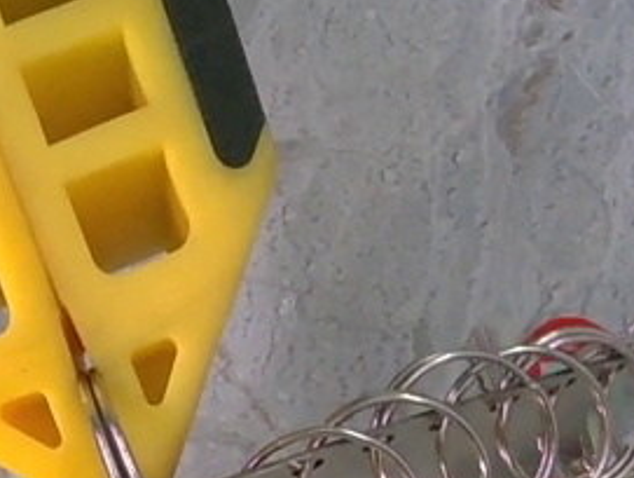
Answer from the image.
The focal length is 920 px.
The camera is separated from the point at (x=583, y=310) by 244 millimetres.
Relative to the camera, the point at (x=401, y=111) sits at a depth of 280 millimetres.
In this photo, of the point at (x=349, y=352) and the point at (x=132, y=130), the one closer to the camera is the point at (x=132, y=130).
The point at (x=314, y=1) has a depth from the camera of 305 millimetres.
Taking the point at (x=129, y=41) as the reference, the point at (x=480, y=312) is farther away by 158 millimetres.
Between the point at (x=314, y=1) and the point at (x=480, y=312), the distance is 122 millimetres.
The straight-line distance between the point at (x=349, y=352) and the point at (x=129, y=41) is 164 millimetres.
